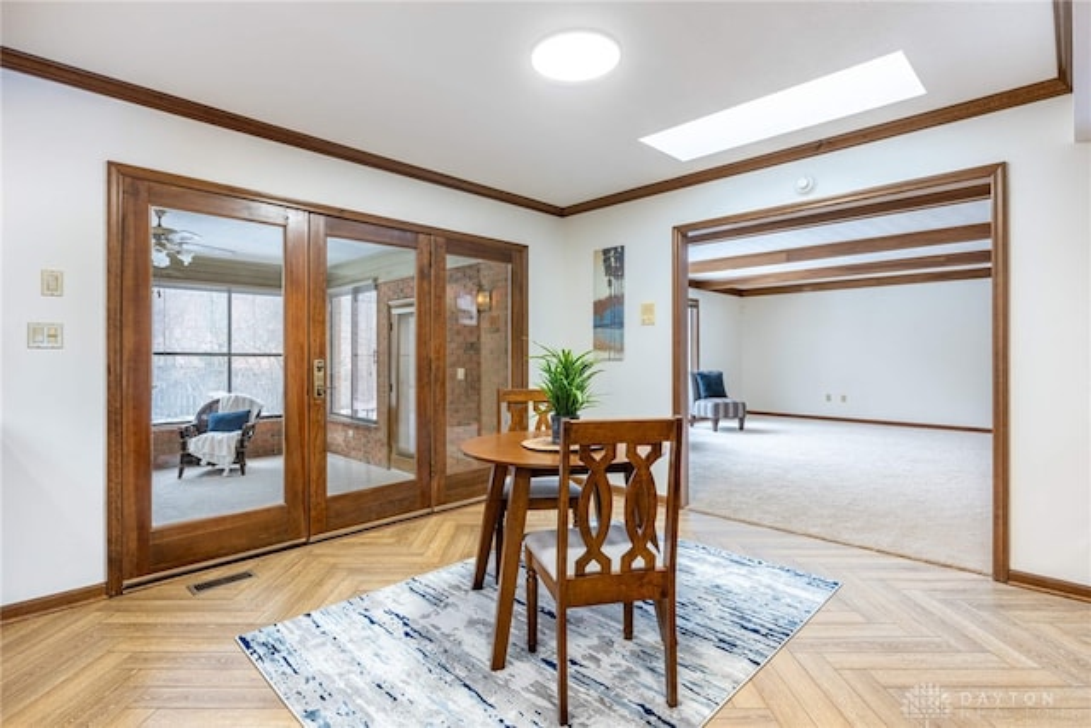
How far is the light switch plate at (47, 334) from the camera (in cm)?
233.4
